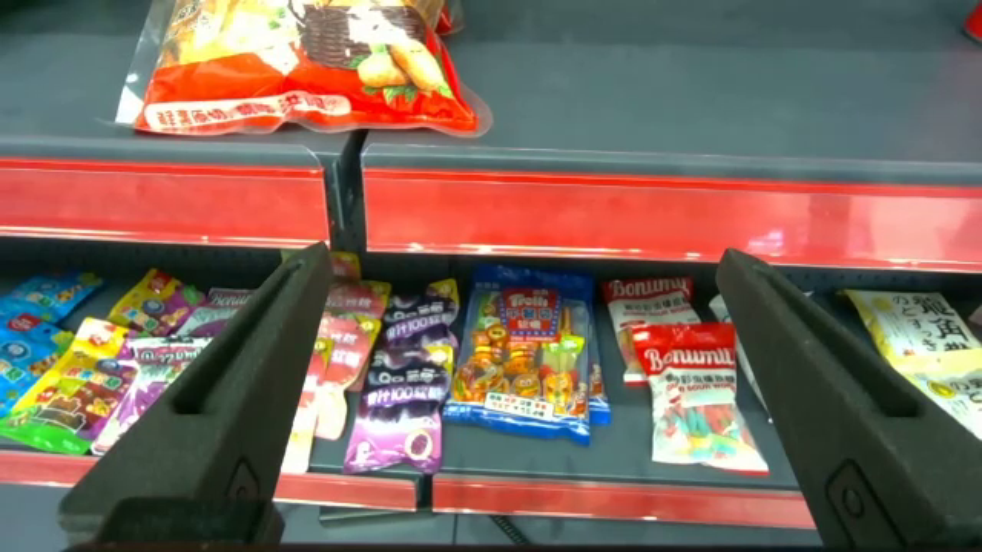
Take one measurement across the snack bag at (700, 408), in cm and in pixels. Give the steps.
Actual span: about 13.5 cm
Edges: (686, 325), (710, 464)
Span in pixels = sqrt((710 - 686)^2 + (464 - 325)^2) = 141 px
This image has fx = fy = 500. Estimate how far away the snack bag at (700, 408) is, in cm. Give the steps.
Distance = focal length * actual span / span in pixels = 500 * 13.5 / 141 = 47.9 cm
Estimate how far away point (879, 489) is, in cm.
7.8
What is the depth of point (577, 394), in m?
0.47
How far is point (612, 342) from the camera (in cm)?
52.3
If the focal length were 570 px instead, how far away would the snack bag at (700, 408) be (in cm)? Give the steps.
Distance = focal length * actual span / span in pixels = 570 * 13.5 / 141 = 54.6 cm
